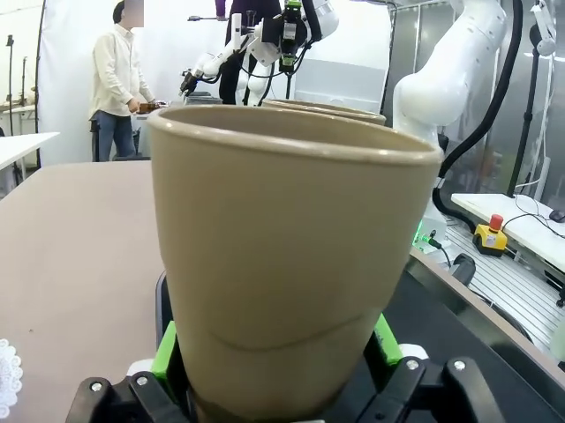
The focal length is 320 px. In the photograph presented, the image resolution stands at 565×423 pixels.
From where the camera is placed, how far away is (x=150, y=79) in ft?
7.965

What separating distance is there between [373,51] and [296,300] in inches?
137.47

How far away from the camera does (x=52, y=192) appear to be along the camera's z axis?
41.8 centimetres

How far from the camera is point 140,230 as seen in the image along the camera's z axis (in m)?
0.345

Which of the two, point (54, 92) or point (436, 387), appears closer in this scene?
point (436, 387)

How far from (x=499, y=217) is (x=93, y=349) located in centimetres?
88.2

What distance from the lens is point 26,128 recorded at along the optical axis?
2377 mm

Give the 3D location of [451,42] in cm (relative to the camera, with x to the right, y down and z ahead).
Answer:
(33.9, -34.3, 50.7)

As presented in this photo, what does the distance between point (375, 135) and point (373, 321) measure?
0.058 m

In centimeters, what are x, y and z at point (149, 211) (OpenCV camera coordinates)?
(-17.3, -0.5, 39.9)

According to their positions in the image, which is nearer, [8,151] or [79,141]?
[8,151]

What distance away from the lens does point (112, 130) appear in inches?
75.63

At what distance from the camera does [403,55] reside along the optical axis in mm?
3421

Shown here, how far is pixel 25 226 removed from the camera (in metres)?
0.309

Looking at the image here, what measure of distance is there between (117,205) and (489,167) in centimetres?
318.0

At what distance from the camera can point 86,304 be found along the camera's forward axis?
219 mm

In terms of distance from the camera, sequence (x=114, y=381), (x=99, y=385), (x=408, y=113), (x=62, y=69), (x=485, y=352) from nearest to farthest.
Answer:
(x=99, y=385) → (x=114, y=381) → (x=485, y=352) → (x=408, y=113) → (x=62, y=69)

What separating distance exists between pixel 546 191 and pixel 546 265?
80.09 inches

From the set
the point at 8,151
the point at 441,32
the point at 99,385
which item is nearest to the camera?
the point at 99,385

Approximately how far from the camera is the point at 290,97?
7.569 ft

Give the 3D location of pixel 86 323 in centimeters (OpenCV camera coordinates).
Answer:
(-14.5, 8.2, 20.0)

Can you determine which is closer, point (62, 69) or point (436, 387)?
point (436, 387)

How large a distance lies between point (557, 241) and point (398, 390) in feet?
3.199
